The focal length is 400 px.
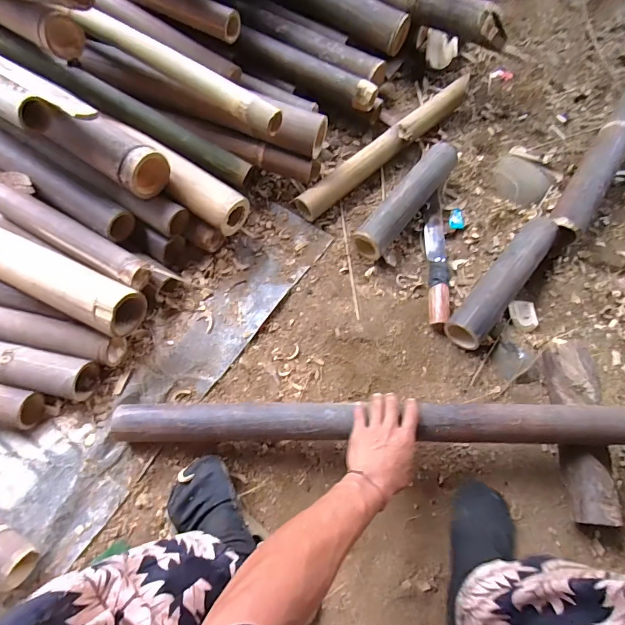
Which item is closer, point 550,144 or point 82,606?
point 82,606

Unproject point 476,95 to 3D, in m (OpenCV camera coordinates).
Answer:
(0.401, -0.530, 0.975)

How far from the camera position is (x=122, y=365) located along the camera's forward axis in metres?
0.700

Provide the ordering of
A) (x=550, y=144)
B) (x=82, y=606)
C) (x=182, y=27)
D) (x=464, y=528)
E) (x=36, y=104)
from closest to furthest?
(x=82, y=606) → (x=464, y=528) → (x=36, y=104) → (x=182, y=27) → (x=550, y=144)

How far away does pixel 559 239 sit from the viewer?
29.60 inches

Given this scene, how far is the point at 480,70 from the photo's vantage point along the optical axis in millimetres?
997

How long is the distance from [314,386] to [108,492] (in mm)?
368

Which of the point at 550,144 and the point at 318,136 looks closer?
the point at 318,136

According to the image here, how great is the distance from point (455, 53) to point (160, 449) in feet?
3.613

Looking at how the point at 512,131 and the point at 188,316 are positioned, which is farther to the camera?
the point at 512,131

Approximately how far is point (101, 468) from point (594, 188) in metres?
1.008

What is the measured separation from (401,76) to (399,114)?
0.432ft

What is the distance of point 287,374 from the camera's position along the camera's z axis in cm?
71.2

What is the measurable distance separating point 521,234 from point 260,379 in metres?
0.568

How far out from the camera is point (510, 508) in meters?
0.613

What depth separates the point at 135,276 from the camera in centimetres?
67.9

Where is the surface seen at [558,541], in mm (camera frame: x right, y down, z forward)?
(365, 341, 591)

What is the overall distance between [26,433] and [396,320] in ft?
2.168

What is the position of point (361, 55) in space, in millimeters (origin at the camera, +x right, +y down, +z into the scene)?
(111, -580, 900)

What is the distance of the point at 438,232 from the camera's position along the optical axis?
2.676ft

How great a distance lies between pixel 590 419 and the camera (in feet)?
1.837

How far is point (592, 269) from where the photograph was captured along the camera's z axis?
2.543 feet

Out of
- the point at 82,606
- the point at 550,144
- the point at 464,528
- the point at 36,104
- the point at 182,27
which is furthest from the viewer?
the point at 550,144
